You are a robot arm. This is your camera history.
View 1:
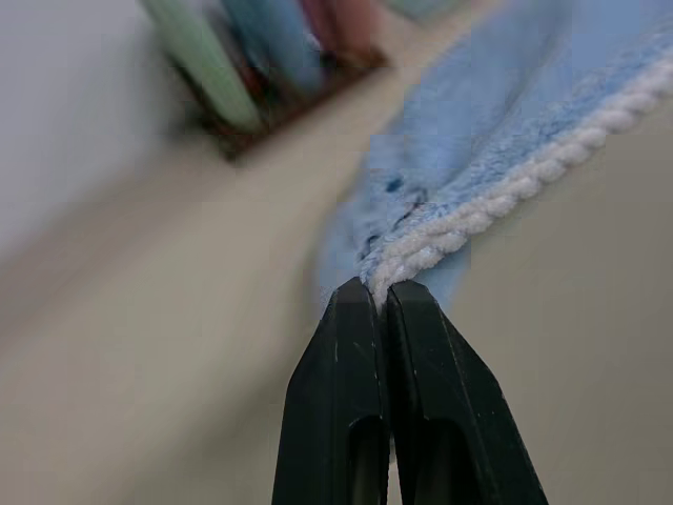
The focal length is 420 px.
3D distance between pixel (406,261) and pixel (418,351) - 3.3 centimetres.
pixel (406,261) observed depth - 9.7 centimetres.
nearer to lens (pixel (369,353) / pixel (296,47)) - Pixel (369,353).
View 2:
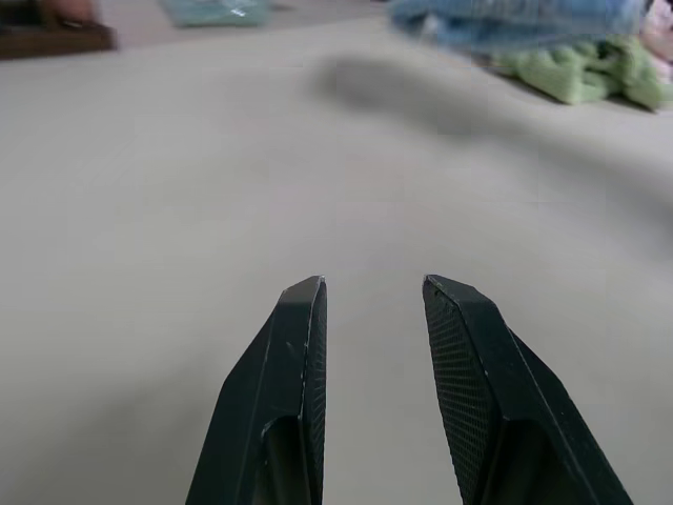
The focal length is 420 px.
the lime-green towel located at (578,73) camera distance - 43.1 centimetres.
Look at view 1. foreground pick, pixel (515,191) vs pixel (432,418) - Pixel (432,418).
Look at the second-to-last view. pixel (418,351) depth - 6.8 centimetres.
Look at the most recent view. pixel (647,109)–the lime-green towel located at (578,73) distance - 10.9 centimetres.
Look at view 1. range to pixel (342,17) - 40.0 centimetres.
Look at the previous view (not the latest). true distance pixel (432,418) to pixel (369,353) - 1.4 centimetres.
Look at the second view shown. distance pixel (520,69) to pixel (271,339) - 49.7 centimetres.
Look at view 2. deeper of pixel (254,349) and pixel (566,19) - Pixel (566,19).
